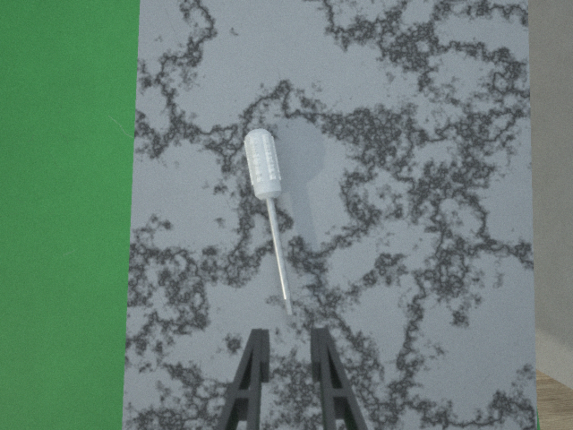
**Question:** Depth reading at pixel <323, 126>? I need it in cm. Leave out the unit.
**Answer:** 24.7

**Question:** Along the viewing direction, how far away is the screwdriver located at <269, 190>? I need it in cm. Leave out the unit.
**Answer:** 22.9

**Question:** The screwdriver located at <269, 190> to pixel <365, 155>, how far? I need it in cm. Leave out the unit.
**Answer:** 6.9

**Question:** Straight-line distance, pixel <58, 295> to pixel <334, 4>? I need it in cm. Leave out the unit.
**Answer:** 26.9

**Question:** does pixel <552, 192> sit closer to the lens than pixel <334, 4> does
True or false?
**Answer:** false

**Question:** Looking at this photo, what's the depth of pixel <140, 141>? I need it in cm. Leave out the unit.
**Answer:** 25.2

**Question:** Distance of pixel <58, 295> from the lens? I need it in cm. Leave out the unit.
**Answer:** 24.9

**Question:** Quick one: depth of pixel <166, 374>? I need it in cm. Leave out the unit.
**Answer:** 24.2

